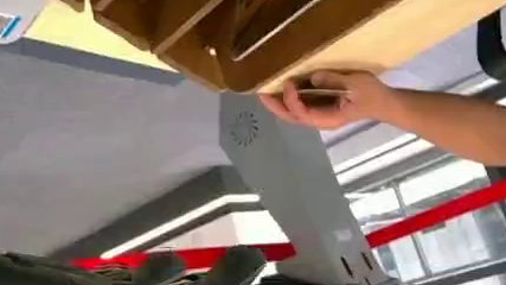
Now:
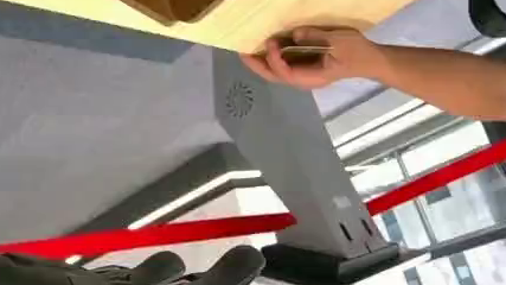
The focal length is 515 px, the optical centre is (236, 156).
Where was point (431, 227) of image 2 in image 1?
[426, 257]
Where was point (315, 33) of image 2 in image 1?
[333, 77]
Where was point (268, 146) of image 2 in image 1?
[270, 173]
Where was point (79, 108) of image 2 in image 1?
[81, 126]
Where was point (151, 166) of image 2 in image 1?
[148, 186]
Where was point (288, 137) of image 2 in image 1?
[291, 166]
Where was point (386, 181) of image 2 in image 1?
[383, 209]
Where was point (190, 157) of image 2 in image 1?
[188, 178]
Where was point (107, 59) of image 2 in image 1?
[112, 79]
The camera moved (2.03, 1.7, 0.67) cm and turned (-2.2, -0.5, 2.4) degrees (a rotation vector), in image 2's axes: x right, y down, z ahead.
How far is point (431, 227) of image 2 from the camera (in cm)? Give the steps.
In image 1: (426, 257)
Lens distortion: small
Corrected for the turn = (426, 257) rotated by (2.2, 0.5, -2.4) degrees = (434, 229)
Parallax in x = 434 - 431 = 3 px, too small to triangulate
Depth ≈ 357.8 cm
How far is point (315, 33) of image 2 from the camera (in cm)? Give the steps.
In image 1: (333, 77)
Lens distortion: small
Corrected for the turn = (333, 77) rotated by (2.2, 0.5, -2.4) degrees = (334, 52)
Parallax in x = 334 - 315 = 19 px
Pixels from centre = 334 - 236 = 98 px
Depth = (focal length * move right - pixels from centre * move ahead) / parallax = (515 * 2.03 - 98 * 0.67) / 19 = (1045.45 - 65.66) / 19 = 979.79 / 19 = 51.6 cm
